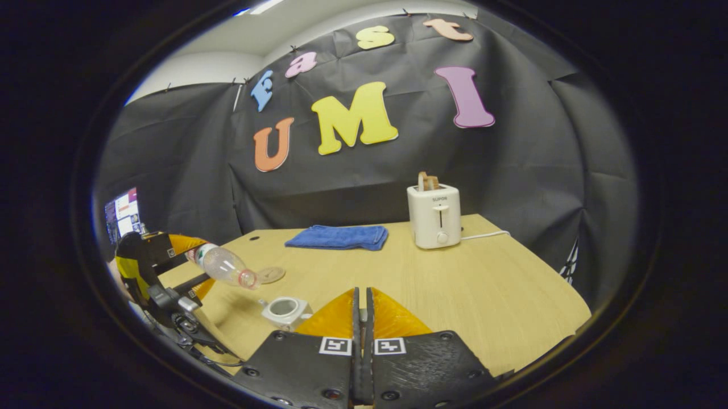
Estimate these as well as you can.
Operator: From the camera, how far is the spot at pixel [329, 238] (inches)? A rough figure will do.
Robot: 25 inches or so.
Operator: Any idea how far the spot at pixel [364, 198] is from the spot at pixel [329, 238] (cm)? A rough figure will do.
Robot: The distance is about 27 centimeters.
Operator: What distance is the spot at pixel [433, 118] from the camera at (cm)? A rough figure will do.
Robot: Somewhere near 57 centimeters.
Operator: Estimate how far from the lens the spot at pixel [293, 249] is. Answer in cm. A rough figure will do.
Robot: It's about 63 centimeters away.
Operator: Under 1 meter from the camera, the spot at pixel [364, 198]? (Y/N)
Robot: Y.
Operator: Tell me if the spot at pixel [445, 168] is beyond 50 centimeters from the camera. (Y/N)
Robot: Y.
